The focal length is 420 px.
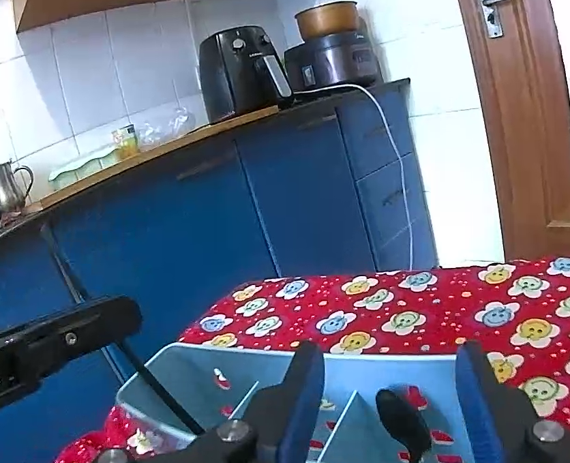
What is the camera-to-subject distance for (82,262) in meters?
0.715

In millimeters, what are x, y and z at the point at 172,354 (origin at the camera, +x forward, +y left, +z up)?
(253, 75, -76)

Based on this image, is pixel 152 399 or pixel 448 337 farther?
pixel 448 337

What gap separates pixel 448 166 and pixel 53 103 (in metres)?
1.362

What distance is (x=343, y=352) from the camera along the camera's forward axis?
0.364m

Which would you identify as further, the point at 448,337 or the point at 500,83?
the point at 500,83

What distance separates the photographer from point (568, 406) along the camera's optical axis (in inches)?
8.05

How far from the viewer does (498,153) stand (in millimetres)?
1256

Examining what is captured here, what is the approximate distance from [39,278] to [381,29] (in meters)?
1.345

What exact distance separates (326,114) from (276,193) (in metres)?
0.293

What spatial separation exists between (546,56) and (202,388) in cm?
129.3

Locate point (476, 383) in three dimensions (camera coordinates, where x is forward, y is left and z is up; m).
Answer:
(0.088, -0.045, -0.037)

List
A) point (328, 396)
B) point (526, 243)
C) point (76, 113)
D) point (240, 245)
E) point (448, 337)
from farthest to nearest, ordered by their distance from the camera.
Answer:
1. point (526, 243)
2. point (76, 113)
3. point (240, 245)
4. point (448, 337)
5. point (328, 396)

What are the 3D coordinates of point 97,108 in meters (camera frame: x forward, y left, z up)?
(1.187, 0.606, 0.376)

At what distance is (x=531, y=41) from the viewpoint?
3.364 ft

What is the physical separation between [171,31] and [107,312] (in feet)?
4.645

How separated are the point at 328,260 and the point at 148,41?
0.953 meters

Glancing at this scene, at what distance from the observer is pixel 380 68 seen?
57.33 inches

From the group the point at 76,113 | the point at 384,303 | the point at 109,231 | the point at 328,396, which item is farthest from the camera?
the point at 76,113

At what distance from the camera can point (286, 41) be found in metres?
1.692

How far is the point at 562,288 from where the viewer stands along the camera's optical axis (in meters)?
0.324

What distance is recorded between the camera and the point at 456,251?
1.557m

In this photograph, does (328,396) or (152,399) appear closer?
(328,396)
